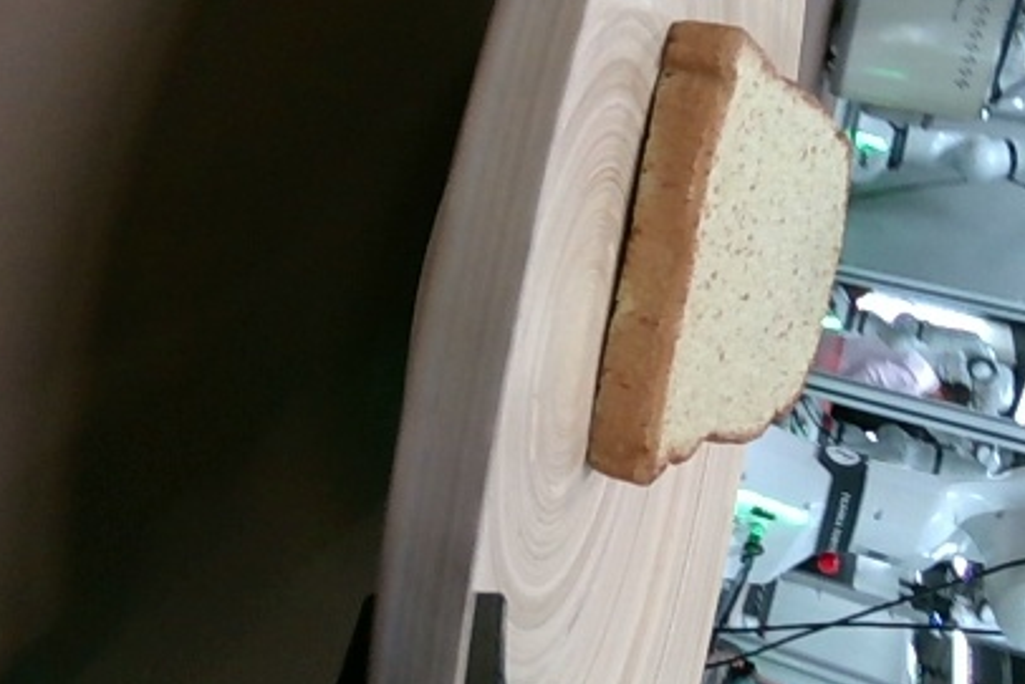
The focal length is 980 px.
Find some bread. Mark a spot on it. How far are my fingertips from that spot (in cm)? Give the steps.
Where the fingertips would meet: pixel (431, 650), depth ≈ 16.4 cm
Bread: pixel (733, 238), depth ≈ 17.4 cm
Ahead = object depth - fingertip depth = 17.4 - 16.4 = 1.0 cm
Right of the fingertips ≈ 5.3 cm
Down from the fingertips ≈ -7.0 cm
Distance = √(ahead² + right² + down²) = √(1.0² + 5.3² + (-7.0)²) = 8.8 cm
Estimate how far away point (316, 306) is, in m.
0.16
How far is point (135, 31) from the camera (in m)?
0.11
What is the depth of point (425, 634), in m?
0.09
